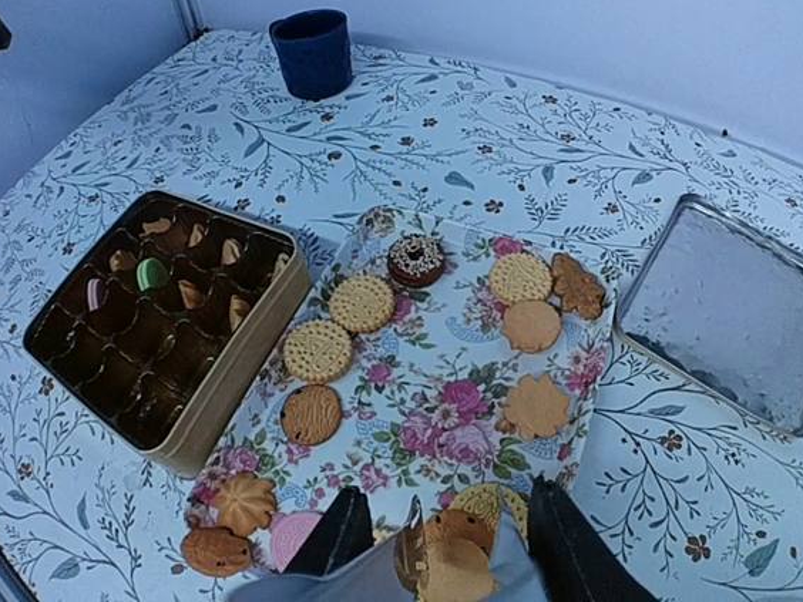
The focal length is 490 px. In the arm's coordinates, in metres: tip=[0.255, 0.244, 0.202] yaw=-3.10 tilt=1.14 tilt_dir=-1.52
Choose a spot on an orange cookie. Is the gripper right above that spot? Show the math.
Orange cookie: pixel (454, 582)
Where the gripper would land: (459, 562)
Error right in the picture ≈ -0.002 m
Error up in the picture ≈ -0.012 m
Picture right, in the arm's axes = (cos(yaw), sin(yaw)) = (cos(-3.10), sin(-3.10)) = (-0.999, -0.042)
Picture up, in the arm's axes = (-sin(yaw), cos(yaw)) = (0.042, -0.999)
Move = error right × picture right + error up × picture up = -0.002 × (-0.999, -0.042) + (-0.012) × (0.042, -0.999) = (0.001, 0.012) m
Target = tip + move = (0.255, 0.244) + (0.001, 0.012) = (0.256, 0.256) m
Length of the move = √(0.001² + 0.012²) = 0.012 m
Lined up (within 0.02 m)? 0.012 < 0.02, so yes
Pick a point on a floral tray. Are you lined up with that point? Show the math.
Floral tray: pixel (457, 410)
Where the gripper would land: (459, 562)
Error right in the picture ≈ 0.001 m
Error up in the picture ≈ 0.099 m
Picture right, in the arm's axes = (cos(yaw), sin(yaw)) = (cos(-3.10), sin(-3.10)) = (-0.999, -0.042)
Picture up, in the arm's axes = (-sin(yaw), cos(yaw)) = (0.042, -0.999)
Move = error right × picture right + error up × picture up = 0.001 × (-0.999, -0.042) + 0.099 × (0.042, -0.999) = (0.003, -0.099) m
Target = tip + move = (0.255, 0.244) + (0.003, -0.099) = (0.258, 0.145) m
Length of the move = √(0.003² + (-0.099)²) = 0.099 m
Lined up (within 0.02 m)? 0.099 ≥ 0.02, so no
